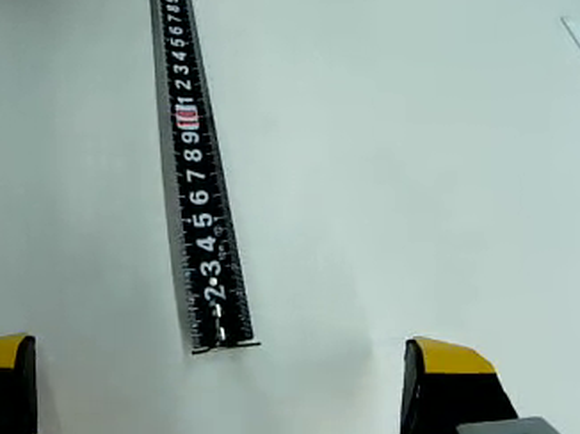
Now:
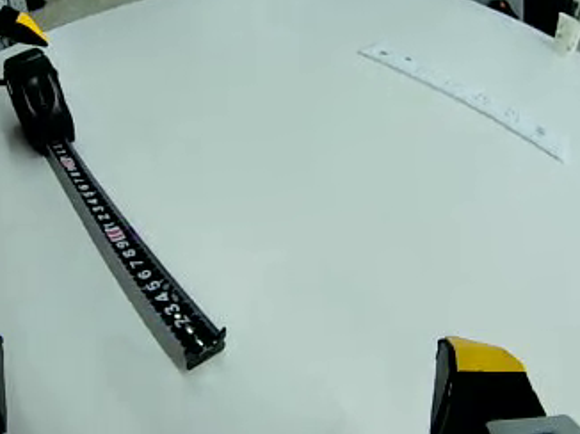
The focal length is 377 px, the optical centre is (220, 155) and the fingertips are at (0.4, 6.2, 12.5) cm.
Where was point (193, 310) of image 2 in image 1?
[235, 284]
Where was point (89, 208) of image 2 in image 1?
[169, 65]
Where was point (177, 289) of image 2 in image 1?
[230, 241]
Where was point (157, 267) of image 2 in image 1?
[219, 194]
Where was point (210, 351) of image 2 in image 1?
[230, 346]
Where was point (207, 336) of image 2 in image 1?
[234, 331]
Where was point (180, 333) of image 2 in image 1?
[204, 310]
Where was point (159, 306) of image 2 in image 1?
[195, 258]
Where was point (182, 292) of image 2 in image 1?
[233, 250]
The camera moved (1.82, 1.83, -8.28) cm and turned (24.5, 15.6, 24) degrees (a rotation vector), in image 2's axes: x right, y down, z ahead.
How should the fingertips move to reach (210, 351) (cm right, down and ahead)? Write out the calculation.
Same point in image 1: (230, 346)
Lens distortion: significant, but it mostly cancels in the depth
Without the rotation = (230, 346) rotated by (-24.5, -15.6, -24) degrees = (264, 612)
Disparity in y = 612 - 351 = 261 px
Pixels from centre = 612 - 155 = 457 px
Depth = (focal length * move down - pixels from centre * move ahead) / disparity = (377 * 1.83 - 457 * (-8.28)) / 261 = (689.91 - (-3783.96)) / 261 = 4473.87 / 261 = 17.1 cm
Right of the camera ~ -0.5 cm
Down from the camera ~ 9.8 cm
Offset = (right, down, depth) - fingertips = (-0.5, 9.8, 17.1) - (0.4, 6.2, 12.5) = (-0.9, 3.6, 4.6) cm
Between the fingers? no
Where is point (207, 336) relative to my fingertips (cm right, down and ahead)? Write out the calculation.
Same point in image 1: (234, 331)
Lens distortion: significant, but it mostly cancels in the depth
Without the rotation = (234, 331) rotated by (-24.5, -15.6, -24) degrees = (258, 582)
Disparity in y = 582 - 336 = 246 px
Pixels from centre = 582 - 155 = 427 px
Depth = (focal length * move down - pixels from centre * move ahead) / disparity = (377 * 1.83 - 427 * (-8.28)) / 246 = (689.91 - (-3535.56)) / 246 = 4225.47 / 246 = 17.2 cm
Right of the camera ~ -0.6 cm
Down from the camera ~ 9.0 cm
Offset = (right, down, depth) - fingertips = (-0.6, 9.0, 17.2) - (0.4, 6.2, 12.5) = (-1.0, 2.8, 4.7) cm
Between the fingers? no
